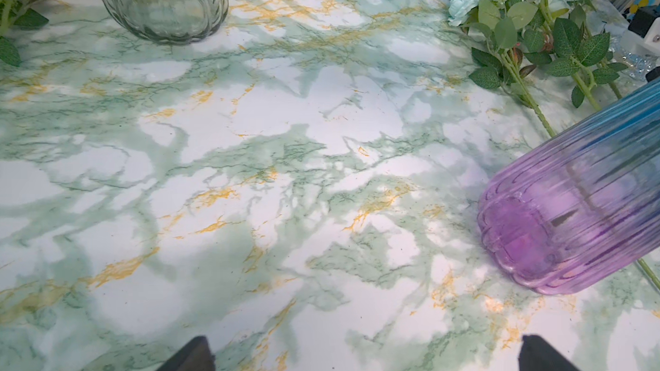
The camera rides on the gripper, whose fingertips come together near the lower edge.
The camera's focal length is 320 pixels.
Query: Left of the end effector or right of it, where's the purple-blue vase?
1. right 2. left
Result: 1. right
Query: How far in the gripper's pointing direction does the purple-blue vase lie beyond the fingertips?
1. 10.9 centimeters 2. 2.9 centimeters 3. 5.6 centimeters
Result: 1. 10.9 centimeters
